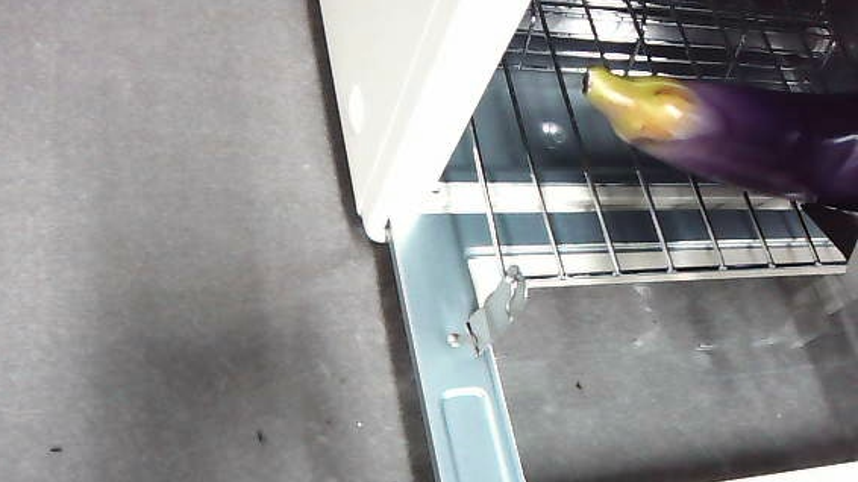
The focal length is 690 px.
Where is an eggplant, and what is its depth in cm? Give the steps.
Location: (775, 143)
Edge pixels: (716, 181), (726, 83)
Size in the image = √((726 − 716)² + (181 − 83)²) = 99 px
Actual size ≈ 3.8 cm
Distance from the camera = focal length × actual size / size in the image = 690 × 3.8 / 99 = 26.5 cm
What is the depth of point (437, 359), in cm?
26.0
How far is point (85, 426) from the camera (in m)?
0.260
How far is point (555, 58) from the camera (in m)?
0.361
